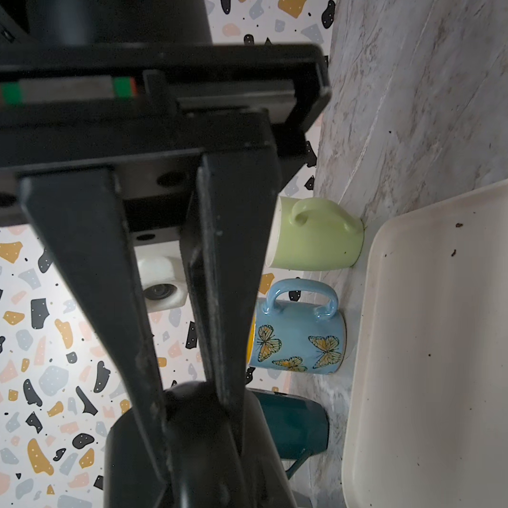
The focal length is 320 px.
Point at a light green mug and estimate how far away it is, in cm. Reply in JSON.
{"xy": [315, 234], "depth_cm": 36.2}
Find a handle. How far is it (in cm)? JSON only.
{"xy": [305, 206], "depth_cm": 33.0}
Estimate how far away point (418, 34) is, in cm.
30.7
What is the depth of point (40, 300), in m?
0.638
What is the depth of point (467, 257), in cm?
21.5
